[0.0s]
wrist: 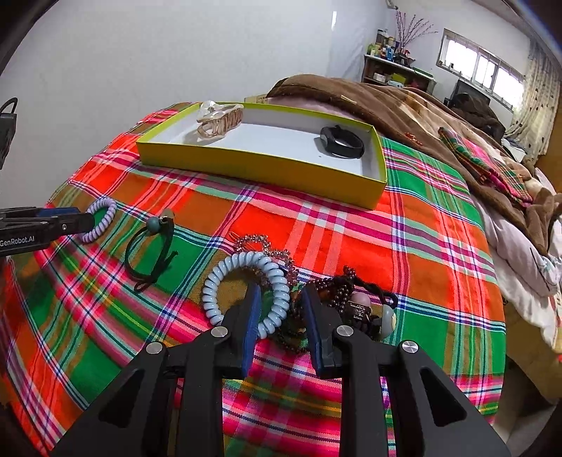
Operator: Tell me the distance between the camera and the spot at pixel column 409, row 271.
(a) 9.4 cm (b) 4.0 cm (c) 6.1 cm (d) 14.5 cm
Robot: (d)
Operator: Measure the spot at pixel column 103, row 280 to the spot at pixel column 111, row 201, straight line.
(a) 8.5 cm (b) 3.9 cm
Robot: (a)
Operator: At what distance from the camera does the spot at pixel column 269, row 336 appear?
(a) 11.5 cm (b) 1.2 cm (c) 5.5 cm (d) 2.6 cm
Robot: (a)
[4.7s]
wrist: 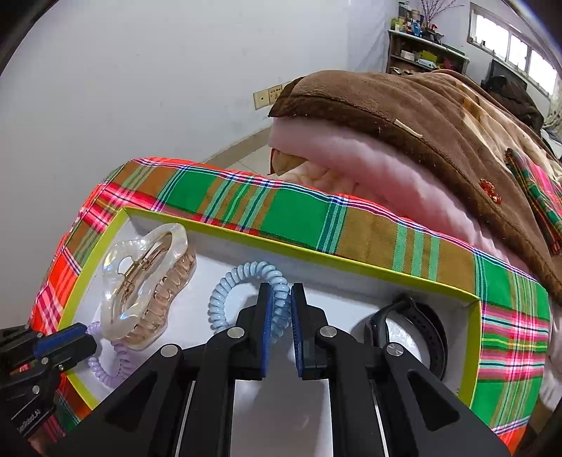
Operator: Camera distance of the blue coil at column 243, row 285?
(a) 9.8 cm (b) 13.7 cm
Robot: (b)
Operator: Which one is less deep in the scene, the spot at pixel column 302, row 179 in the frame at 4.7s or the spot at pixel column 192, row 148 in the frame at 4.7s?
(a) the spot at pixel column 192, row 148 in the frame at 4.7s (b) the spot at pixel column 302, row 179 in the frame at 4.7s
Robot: (b)
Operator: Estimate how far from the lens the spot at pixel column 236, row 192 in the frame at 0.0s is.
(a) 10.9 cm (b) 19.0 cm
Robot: (b)
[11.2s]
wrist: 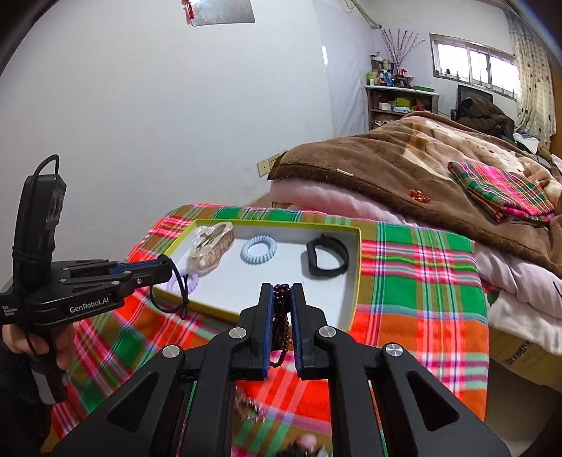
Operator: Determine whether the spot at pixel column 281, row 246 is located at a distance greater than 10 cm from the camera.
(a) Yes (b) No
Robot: (a)
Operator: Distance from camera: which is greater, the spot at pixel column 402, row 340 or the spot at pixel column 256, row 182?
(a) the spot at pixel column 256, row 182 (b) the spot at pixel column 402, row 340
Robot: (a)
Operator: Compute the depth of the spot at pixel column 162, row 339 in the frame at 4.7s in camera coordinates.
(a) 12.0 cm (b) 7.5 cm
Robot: (a)
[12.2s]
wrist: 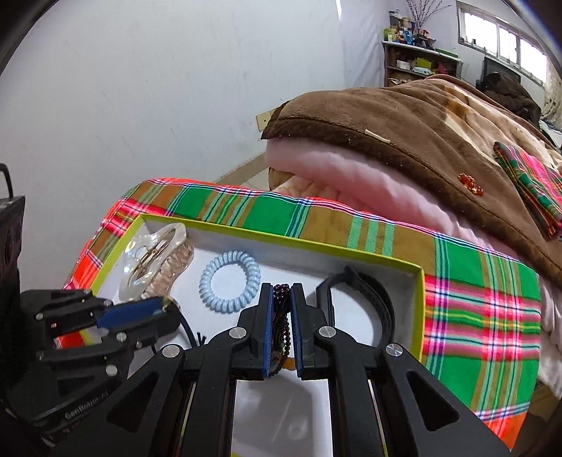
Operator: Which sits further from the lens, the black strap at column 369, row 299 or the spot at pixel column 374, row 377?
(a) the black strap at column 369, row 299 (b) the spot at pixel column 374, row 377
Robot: (a)
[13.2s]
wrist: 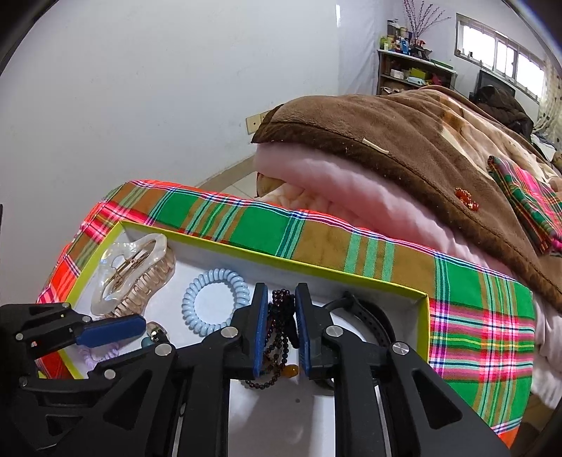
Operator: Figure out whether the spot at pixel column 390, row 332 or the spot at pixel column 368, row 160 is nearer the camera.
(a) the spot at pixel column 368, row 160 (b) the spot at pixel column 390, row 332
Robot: (b)
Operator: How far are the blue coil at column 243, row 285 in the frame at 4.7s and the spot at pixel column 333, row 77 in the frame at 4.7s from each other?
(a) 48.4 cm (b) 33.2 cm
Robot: (b)
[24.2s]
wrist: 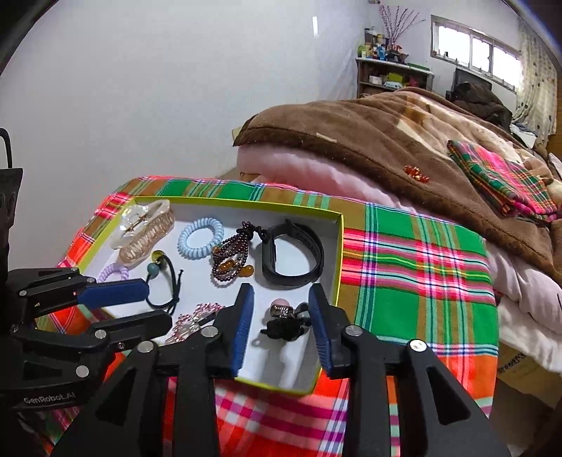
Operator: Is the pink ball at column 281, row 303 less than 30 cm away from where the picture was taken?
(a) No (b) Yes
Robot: (b)
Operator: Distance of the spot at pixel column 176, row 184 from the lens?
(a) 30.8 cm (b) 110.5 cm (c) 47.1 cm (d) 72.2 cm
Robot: (a)
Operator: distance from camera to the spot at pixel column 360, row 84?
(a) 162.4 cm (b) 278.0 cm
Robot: (a)
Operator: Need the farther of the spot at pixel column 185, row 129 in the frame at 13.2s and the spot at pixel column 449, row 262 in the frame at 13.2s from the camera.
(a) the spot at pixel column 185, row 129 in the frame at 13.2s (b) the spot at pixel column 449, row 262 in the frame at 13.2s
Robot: (a)
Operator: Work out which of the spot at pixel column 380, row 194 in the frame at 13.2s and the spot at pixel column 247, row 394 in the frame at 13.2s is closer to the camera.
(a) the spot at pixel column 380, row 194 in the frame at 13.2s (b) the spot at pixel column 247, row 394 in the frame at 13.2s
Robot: (b)
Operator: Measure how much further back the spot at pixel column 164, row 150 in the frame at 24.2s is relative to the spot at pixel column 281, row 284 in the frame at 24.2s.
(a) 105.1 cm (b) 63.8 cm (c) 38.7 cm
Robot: (b)
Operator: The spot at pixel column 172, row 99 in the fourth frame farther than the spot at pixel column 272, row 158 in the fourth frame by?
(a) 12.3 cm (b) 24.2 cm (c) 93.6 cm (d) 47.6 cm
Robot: (b)
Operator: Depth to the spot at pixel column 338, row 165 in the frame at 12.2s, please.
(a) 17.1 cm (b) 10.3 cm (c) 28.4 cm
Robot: (c)
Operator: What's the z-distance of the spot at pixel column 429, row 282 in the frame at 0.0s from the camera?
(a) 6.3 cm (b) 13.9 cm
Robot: (b)
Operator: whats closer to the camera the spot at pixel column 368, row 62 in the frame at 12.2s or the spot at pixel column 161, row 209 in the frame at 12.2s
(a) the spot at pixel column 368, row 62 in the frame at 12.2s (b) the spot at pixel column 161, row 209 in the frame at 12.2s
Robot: (b)
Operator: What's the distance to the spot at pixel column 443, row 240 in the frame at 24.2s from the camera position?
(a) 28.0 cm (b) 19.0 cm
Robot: (b)
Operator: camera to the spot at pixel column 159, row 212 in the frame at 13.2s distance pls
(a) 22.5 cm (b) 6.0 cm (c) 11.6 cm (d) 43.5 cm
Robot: (a)
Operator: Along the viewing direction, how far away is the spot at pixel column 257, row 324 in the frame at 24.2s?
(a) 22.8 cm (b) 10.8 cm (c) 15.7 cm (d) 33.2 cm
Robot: (c)
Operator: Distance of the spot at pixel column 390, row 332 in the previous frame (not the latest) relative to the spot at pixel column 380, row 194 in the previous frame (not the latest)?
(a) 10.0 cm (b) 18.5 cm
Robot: (b)
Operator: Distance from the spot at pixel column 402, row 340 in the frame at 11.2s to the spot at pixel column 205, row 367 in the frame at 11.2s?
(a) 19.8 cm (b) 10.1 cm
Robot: (a)
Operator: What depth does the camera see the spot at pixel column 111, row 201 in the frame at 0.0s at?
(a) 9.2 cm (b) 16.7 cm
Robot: (b)
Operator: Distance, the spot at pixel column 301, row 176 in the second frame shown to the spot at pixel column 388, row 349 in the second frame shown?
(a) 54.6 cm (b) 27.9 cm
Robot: (b)
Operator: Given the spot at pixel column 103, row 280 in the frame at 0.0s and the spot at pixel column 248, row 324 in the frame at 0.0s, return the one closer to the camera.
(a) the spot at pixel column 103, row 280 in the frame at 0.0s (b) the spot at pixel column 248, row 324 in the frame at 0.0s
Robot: (b)
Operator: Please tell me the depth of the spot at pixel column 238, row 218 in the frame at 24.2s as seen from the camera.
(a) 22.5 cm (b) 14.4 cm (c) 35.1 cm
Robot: (a)
